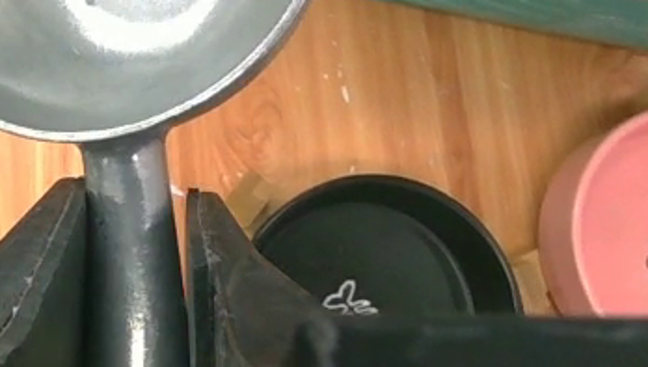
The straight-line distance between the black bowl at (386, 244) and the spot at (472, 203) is 6.1 centimeters.
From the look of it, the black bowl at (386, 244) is 38.4 centimeters from the camera.
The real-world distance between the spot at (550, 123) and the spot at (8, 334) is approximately 38.9 centimeters.
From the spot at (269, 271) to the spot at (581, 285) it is 29.5 centimeters.
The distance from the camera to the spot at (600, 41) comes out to 41.7 centimeters.
